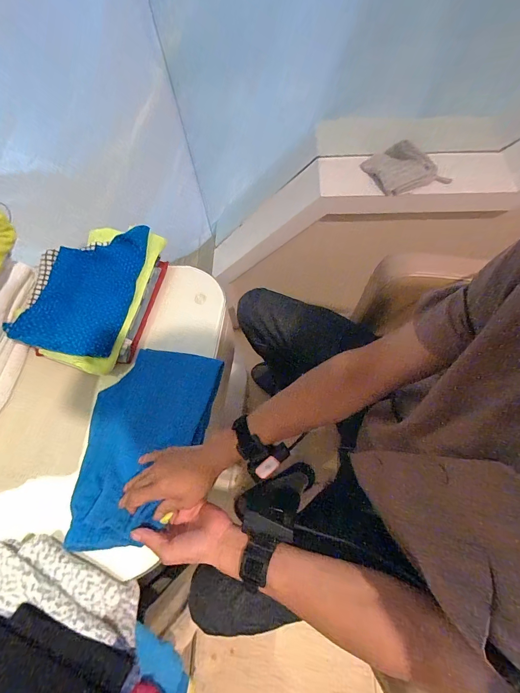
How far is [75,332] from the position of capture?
547mm

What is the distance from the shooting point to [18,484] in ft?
1.766

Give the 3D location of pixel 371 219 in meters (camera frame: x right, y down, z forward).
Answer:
(0.275, -0.312, 0.745)

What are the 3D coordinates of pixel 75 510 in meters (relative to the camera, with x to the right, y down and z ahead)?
(-0.296, 0.262, 0.485)

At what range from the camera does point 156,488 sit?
0.430 m

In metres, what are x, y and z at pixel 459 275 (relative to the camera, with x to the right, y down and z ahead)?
(0.345, -0.123, 0.524)

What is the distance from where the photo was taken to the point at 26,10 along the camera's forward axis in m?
0.537

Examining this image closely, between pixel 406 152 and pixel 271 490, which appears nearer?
pixel 271 490

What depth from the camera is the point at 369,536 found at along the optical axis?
15.58 inches

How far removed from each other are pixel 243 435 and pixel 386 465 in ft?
0.646

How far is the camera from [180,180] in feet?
2.750

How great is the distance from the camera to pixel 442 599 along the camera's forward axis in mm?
283

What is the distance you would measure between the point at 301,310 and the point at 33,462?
0.602 metres

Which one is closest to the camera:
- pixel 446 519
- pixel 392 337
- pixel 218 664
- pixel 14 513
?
pixel 446 519

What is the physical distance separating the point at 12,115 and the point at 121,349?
611mm

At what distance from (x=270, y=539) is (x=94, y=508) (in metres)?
0.287

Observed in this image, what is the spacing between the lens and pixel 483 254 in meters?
0.584

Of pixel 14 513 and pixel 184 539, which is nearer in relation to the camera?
pixel 184 539

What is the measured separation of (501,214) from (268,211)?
0.564m

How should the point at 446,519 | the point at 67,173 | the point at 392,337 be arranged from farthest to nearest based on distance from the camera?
the point at 67,173 > the point at 392,337 > the point at 446,519

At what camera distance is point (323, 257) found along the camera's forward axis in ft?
2.888

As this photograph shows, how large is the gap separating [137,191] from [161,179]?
0.290 feet

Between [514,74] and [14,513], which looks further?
[514,74]
